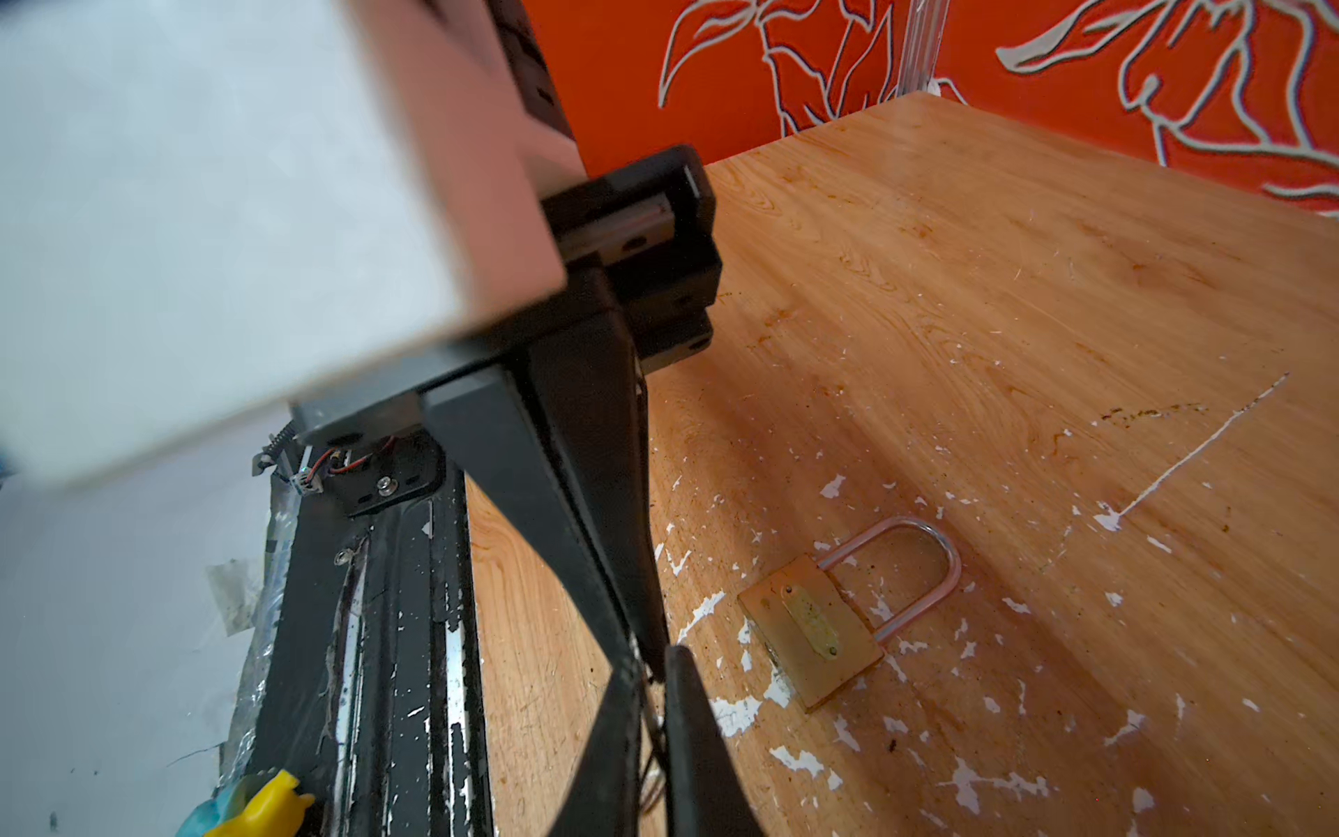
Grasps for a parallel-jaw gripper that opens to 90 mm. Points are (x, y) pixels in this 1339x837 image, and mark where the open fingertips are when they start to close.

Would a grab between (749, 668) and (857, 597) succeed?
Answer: Yes

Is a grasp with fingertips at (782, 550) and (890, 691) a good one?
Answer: Yes

